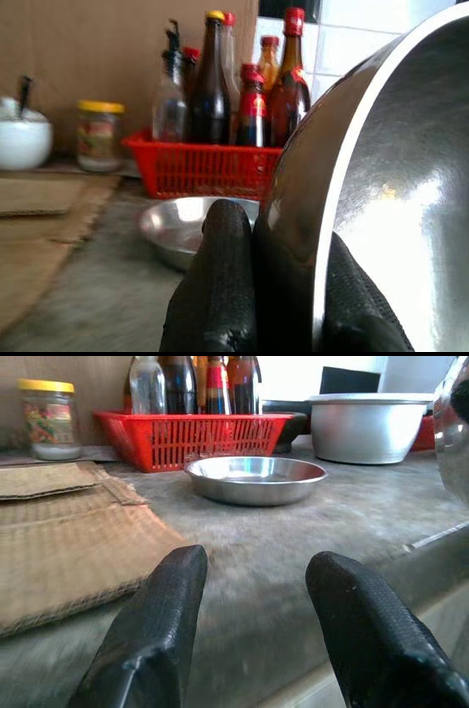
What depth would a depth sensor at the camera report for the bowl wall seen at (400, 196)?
roughly 14.8 cm
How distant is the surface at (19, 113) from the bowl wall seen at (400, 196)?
roughly 56.1 cm
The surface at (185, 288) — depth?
roughly 6.3 cm
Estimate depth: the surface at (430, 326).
roughly 15.1 cm
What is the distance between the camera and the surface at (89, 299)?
roughly 23.5 cm
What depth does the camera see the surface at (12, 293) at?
roughly 21.9 cm
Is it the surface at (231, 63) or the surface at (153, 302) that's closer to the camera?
the surface at (153, 302)
